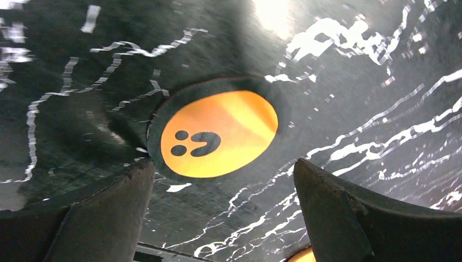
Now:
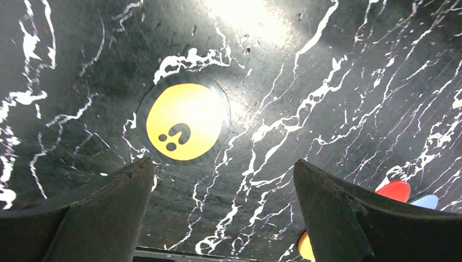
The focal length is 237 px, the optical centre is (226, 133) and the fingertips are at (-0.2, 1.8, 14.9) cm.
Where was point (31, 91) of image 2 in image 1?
out of view
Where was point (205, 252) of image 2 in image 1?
[202, 255]
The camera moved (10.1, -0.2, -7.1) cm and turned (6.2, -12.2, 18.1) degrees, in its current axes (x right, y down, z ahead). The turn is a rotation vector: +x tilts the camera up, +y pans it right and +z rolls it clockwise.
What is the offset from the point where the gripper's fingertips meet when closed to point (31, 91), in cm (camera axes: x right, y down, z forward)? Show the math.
In image 1: out of view, so can't triangulate
Estimated depth ≈ 17.0 cm
Right of the camera ≈ -14.2 cm
Down from the camera ≈ -3.1 cm
Offset = (right, down, depth) - fingertips = (-14.2, -3.1, 17.0) - (-0.2, 1.8, 14.9) = (-14.0, -4.9, 2.1) cm
Between the fingers? no
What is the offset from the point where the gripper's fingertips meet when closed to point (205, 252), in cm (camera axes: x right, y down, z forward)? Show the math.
In image 1: (202, 255)
Lens distortion: small
With the camera's turn undone = (202, 255) rotated by (-6.2, 12.2, -18.1) degrees = (299, 285)
Shift in x = 299 - 205 = 94 px
Pixels from centre = 299 - 226 = 73 px
Depth = (focal length · move right - pixels from centre · move ahead) / shift = (237 · 10.1 - 73 · (-7.1)) / 94 = (2393.7 - (-518.3)) / 94 = 2912 / 94 = 31.0 cm
Right of the camera ≈ -2.9 cm
Down from the camera ≈ 15.7 cm
Offset = (right, down, depth) - fingertips = (-2.9, 15.7, 31.0) - (-0.2, 1.8, 14.9) = (-2.7, 13.9, 16.1) cm
Between the fingers? no
